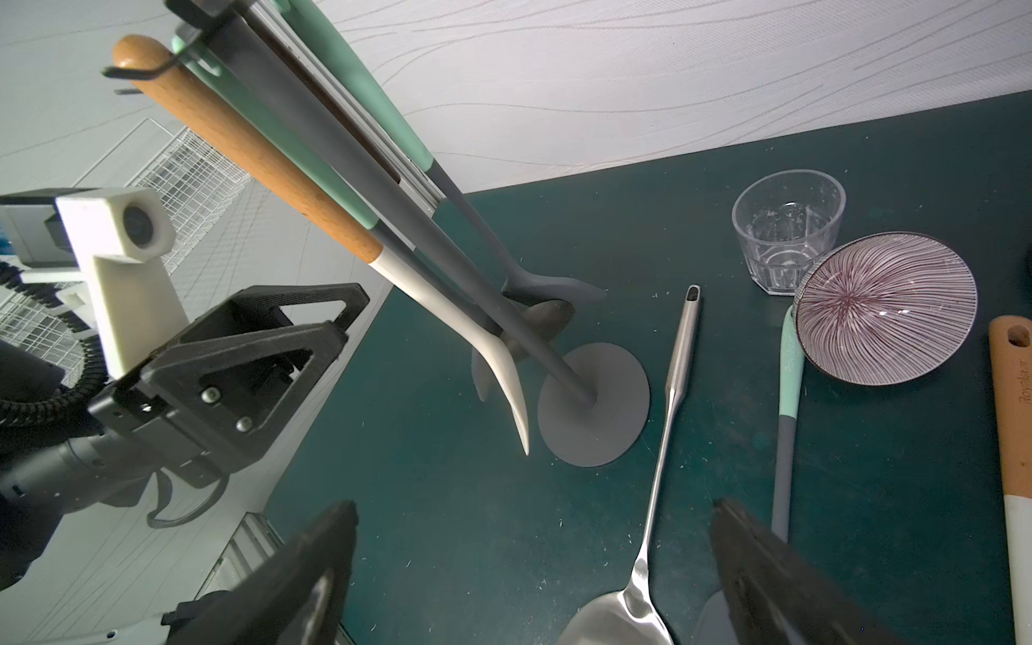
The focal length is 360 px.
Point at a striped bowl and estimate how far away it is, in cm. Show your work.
Position in the image: (887, 299)
Endpoints: (863, 238), (908, 380)
Span in the image = √((908 - 863)² + (380 - 238)²) = 149 px
True span ≈ 11.0 cm
Depth = focal length · true span / span in the image = 360 · 11.0 / 149 = 26.6 cm
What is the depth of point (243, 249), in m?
0.643
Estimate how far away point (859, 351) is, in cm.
29.2
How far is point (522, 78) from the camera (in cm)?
59.0
